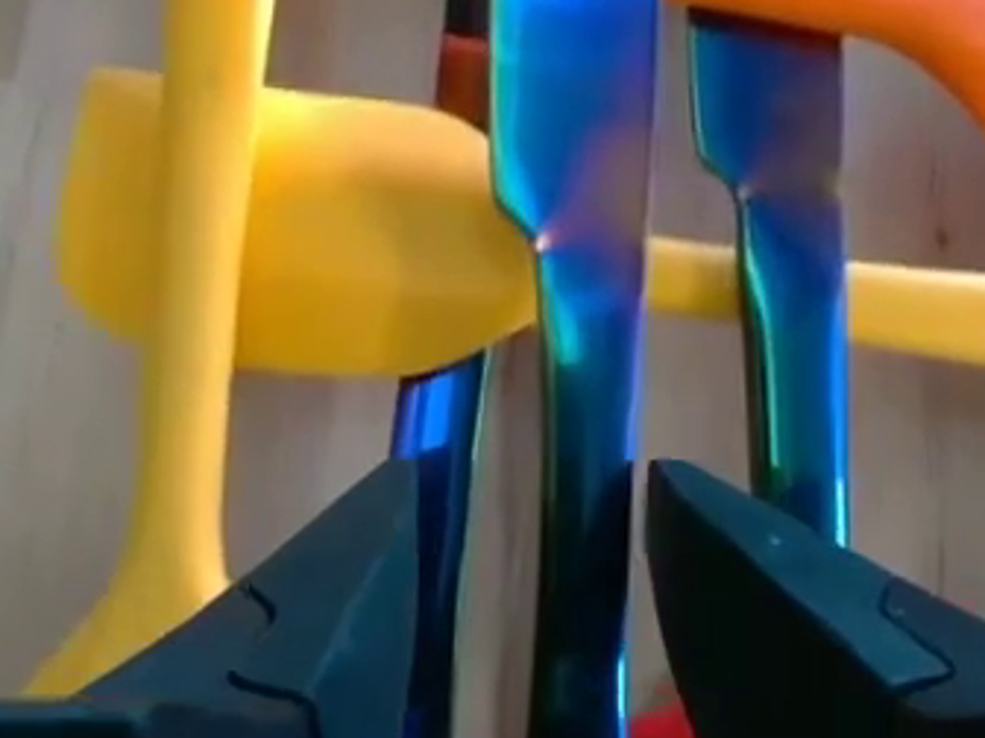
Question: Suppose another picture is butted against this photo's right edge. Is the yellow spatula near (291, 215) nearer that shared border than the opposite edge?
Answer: No.

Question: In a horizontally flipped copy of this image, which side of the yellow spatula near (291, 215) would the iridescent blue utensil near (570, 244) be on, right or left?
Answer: Left.

